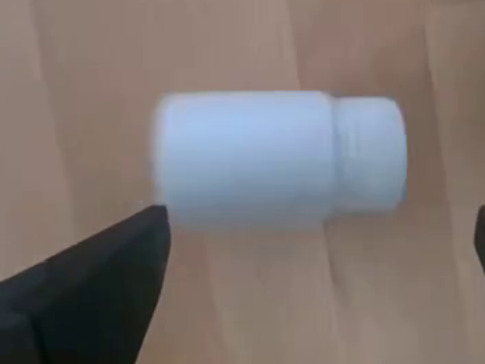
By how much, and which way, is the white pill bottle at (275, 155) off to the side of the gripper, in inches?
left 0.4

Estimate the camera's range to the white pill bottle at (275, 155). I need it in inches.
4.6

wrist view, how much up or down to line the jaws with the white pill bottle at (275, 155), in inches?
up 0.6

